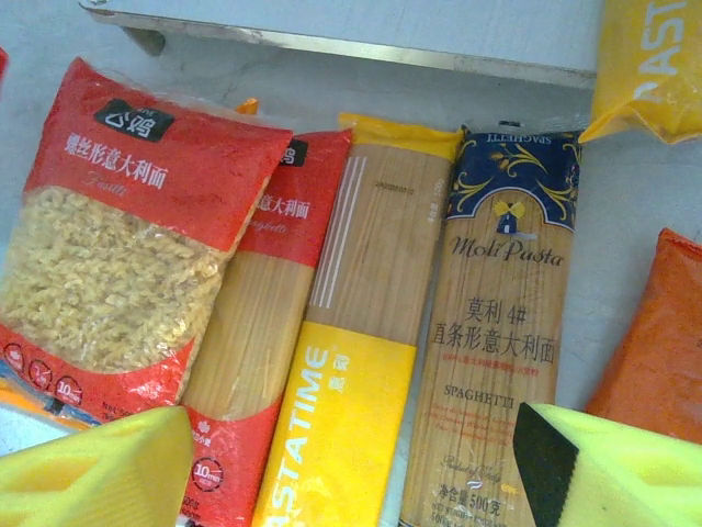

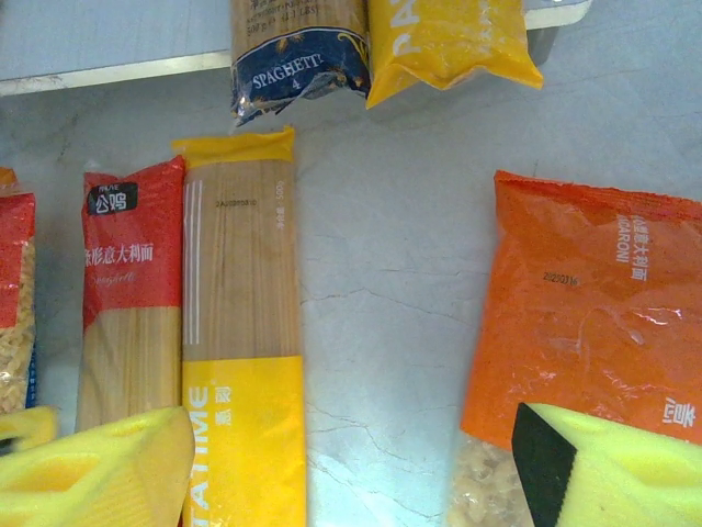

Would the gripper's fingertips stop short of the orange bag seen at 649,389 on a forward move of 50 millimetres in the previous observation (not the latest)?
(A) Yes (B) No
A
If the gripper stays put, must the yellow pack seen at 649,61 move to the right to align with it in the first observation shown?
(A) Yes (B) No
B
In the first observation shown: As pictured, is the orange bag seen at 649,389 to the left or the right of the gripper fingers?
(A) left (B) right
B
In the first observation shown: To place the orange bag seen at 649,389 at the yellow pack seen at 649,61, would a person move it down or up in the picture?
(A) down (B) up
B
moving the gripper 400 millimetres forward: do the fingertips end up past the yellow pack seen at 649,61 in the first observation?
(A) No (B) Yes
B
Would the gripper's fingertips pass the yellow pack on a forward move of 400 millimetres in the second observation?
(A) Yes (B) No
A
